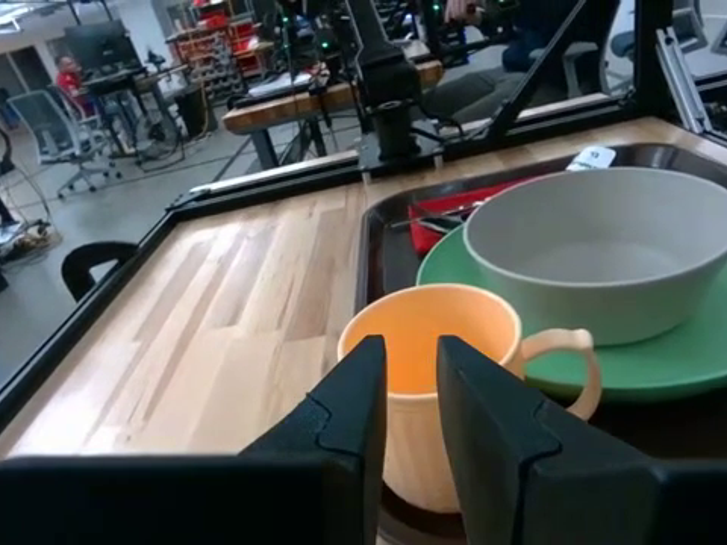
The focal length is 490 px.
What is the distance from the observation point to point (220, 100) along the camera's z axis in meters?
5.139

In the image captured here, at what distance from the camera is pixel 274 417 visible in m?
0.339

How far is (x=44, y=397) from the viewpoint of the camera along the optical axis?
42.4 centimetres

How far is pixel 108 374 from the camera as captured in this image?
1.426ft

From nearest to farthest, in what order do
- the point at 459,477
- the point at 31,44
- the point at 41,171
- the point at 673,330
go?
1. the point at 459,477
2. the point at 673,330
3. the point at 31,44
4. the point at 41,171

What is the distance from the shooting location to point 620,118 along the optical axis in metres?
0.696

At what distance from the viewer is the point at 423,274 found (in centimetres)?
39.3

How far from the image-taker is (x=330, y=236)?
0.584m

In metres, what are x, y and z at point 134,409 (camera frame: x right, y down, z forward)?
(-0.179, 0.107, 0.383)

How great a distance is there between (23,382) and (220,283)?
19.9 centimetres

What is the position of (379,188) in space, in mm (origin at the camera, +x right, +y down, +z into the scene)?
(23, -119, 695)

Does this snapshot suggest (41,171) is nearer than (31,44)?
No

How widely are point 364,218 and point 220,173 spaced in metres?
3.914

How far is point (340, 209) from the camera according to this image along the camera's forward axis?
658 millimetres

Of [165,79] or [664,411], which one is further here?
[165,79]

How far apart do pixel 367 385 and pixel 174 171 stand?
4.987 metres

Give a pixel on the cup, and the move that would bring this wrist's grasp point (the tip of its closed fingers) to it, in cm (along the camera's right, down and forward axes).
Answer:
[415,348], offset (1.6, 2.1, 15.5)

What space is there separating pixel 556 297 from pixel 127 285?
51.1cm
